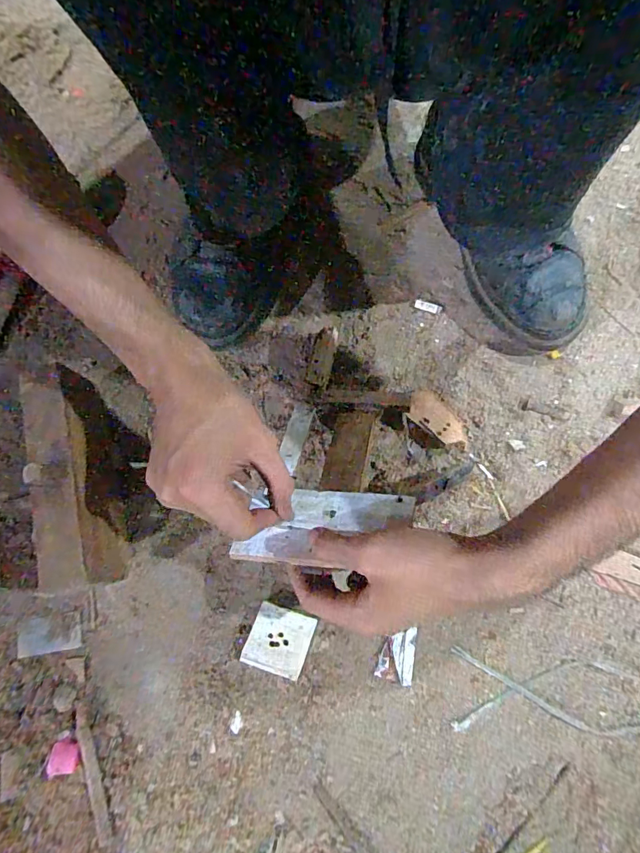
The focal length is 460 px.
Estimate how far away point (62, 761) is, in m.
0.373
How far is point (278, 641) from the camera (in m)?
0.389
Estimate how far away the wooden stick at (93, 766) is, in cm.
37.5
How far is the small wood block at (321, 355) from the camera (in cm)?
45.5
